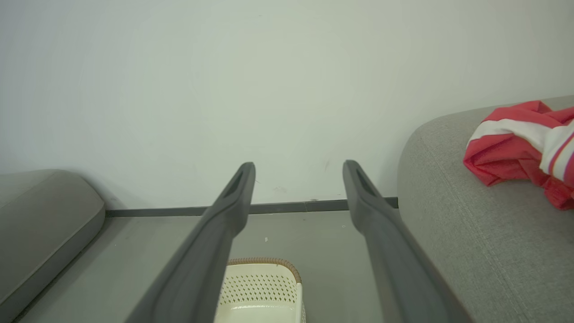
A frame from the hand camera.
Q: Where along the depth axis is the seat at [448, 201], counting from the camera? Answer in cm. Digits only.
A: 28.8
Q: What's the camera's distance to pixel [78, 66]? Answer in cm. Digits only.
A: 61.1
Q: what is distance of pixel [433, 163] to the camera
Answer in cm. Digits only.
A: 34.9
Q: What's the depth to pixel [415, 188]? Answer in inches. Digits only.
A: 15.0
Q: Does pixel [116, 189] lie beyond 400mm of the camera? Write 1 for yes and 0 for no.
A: 1
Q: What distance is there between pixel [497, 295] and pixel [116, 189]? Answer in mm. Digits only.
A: 1184
